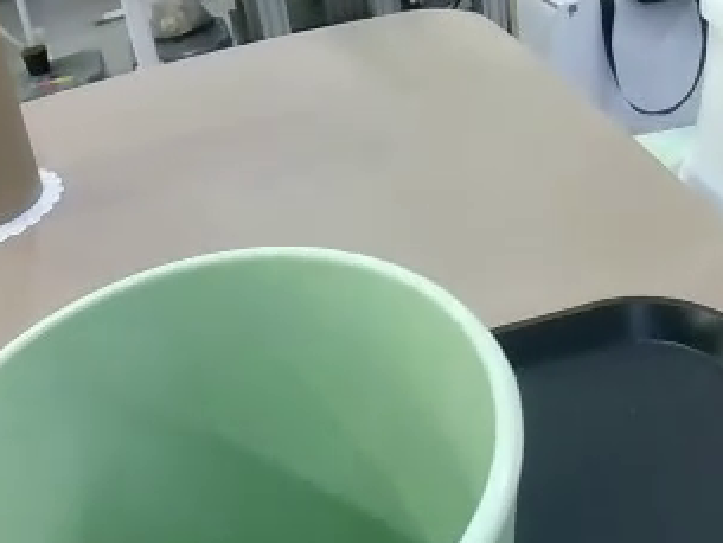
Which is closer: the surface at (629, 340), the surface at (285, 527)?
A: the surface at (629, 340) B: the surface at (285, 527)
B

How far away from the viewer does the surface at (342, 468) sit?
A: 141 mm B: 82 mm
A

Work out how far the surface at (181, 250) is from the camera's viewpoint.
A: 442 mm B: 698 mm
A

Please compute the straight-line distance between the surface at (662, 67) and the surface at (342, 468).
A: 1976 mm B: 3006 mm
A

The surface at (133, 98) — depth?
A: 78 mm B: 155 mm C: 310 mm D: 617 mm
D

